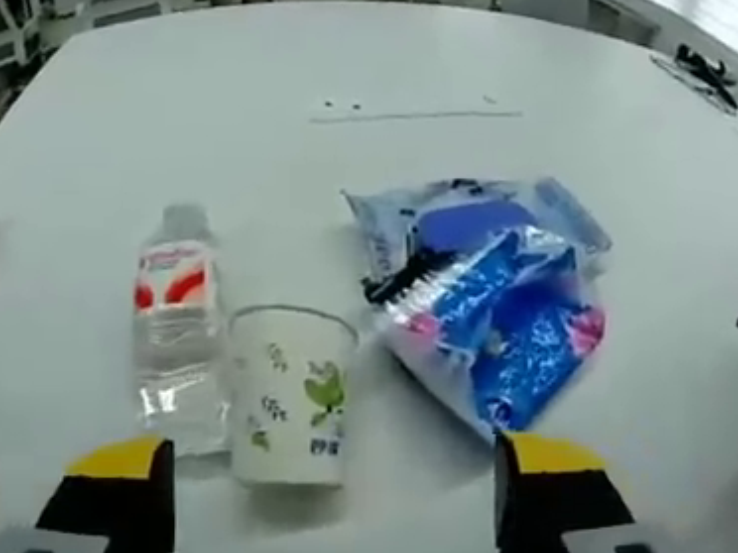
Range to the spot at <229, 294>? (in cm)
=> 27.9 cm
Find the distance between the spot at <229, 294> and the spot at <368, 435>. (in cm)
=> 13.4 cm
closer to camera: the spot at <368, 435> or the spot at <344, 111>?
=> The spot at <368, 435>
